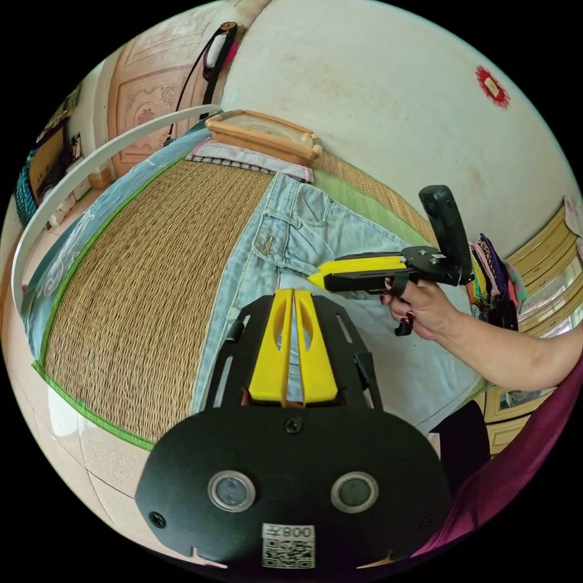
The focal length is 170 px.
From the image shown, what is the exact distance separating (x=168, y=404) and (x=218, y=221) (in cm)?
36.2

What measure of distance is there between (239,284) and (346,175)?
851 mm

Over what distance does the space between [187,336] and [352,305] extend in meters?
0.306

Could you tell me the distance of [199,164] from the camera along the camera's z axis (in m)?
0.395

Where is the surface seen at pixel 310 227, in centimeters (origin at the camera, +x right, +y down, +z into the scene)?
(4.3, -17.2, 40.6)

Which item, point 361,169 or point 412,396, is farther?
point 361,169

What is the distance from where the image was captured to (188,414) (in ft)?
0.591

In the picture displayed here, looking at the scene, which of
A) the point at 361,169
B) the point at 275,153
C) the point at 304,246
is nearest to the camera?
the point at 304,246

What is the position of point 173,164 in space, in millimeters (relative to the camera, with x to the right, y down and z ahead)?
(-374, -408, 354)

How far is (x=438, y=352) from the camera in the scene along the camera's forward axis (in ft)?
1.348

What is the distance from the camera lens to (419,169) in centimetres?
76.6

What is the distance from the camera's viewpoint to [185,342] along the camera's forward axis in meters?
0.225

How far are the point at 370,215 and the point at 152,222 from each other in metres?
0.750

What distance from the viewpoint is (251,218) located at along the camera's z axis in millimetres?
375

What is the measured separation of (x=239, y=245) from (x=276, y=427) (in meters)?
0.334

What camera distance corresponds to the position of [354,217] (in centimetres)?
53.2

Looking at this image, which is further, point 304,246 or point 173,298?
point 304,246

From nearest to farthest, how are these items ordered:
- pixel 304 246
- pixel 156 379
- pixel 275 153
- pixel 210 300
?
pixel 156 379
pixel 210 300
pixel 304 246
pixel 275 153

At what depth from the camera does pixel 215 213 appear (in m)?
0.346

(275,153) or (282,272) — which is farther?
(275,153)

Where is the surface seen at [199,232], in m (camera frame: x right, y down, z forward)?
(-0.196, -0.132, 0.311)

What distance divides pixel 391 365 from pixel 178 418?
0.411 metres

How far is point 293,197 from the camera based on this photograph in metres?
0.414
